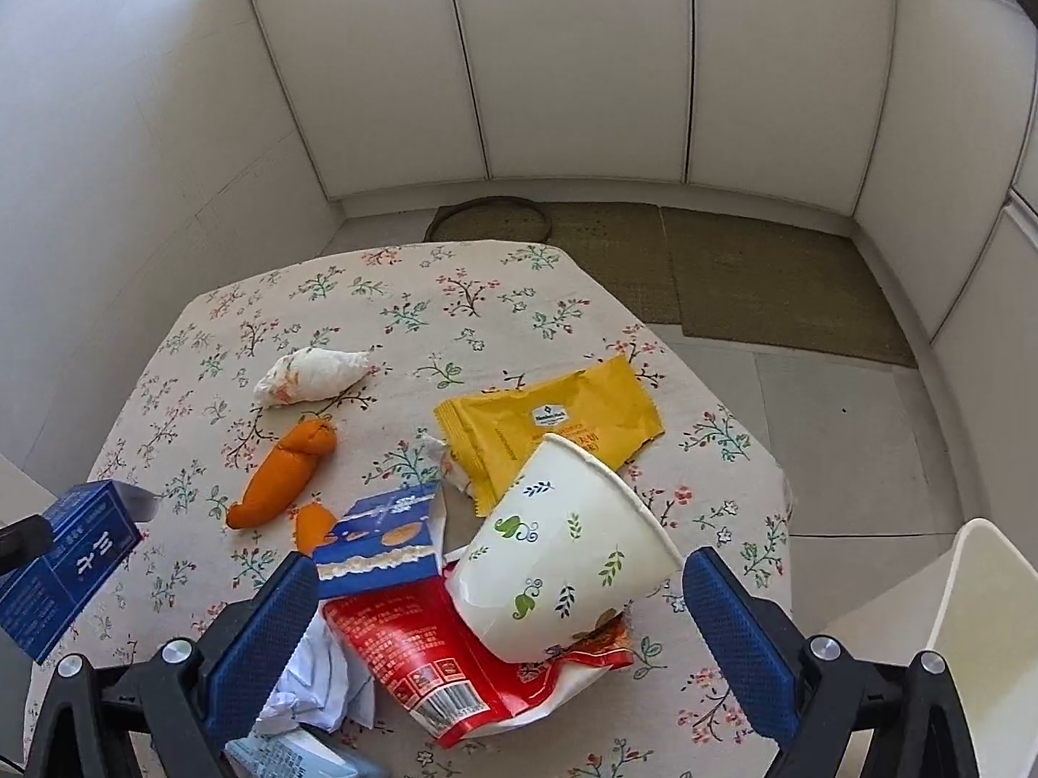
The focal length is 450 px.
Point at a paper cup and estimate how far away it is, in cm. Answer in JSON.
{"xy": [568, 545], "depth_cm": 16.2}
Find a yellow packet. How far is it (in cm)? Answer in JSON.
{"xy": [601, 407], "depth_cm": 27.1}
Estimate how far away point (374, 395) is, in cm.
30.6
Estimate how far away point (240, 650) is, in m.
0.066
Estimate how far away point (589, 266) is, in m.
0.752
